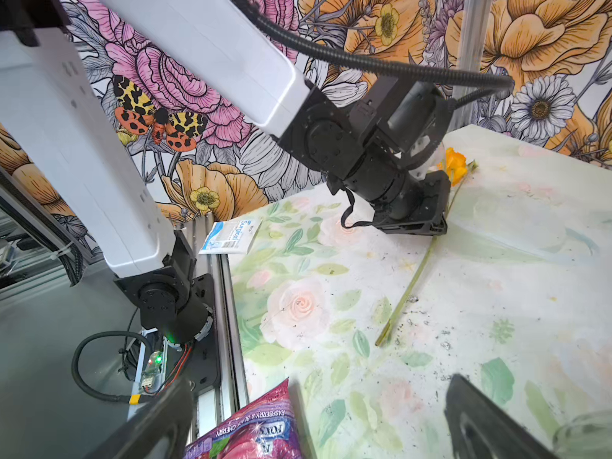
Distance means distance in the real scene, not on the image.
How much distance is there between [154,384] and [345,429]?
0.840 feet

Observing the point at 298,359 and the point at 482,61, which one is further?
the point at 482,61

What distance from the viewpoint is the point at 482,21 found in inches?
23.68

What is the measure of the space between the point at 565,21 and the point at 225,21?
64.4 centimetres

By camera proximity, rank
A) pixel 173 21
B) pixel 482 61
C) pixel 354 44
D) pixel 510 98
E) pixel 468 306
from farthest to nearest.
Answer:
pixel 482 61 > pixel 510 98 > pixel 354 44 > pixel 468 306 > pixel 173 21

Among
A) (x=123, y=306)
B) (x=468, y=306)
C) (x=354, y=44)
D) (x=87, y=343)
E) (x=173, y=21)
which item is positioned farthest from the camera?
(x=354, y=44)

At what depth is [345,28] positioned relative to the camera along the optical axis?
545mm

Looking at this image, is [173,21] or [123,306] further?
[123,306]

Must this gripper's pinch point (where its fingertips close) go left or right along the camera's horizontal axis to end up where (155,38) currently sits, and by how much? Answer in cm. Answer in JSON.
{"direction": "left", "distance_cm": 10.8}

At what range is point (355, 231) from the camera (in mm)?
480

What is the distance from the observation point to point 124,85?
0.485m

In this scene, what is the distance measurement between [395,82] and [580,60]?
1.645ft

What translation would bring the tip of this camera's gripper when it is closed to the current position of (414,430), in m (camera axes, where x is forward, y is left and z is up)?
(0.152, -0.106, -0.134)

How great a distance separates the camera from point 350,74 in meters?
0.592

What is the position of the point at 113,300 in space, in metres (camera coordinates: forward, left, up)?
(0.498, 0.361, -0.126)

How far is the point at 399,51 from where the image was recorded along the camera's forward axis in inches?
23.67

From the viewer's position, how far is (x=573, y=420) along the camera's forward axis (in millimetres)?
219

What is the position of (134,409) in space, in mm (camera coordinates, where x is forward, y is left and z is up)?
(327, 218, -215)

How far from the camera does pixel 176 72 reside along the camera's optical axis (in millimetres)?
498

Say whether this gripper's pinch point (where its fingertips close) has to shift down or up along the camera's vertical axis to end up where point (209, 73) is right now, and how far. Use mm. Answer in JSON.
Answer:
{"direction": "up", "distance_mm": 165}

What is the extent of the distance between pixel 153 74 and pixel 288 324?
0.475m

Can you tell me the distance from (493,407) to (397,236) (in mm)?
392

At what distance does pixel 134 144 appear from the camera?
53.2 cm

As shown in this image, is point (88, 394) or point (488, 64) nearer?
point (88, 394)

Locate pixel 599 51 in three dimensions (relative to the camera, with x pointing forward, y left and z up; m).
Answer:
(0.440, -0.513, 0.290)

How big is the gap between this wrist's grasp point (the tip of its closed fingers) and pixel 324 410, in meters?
0.229

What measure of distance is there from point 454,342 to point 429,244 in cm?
16.1
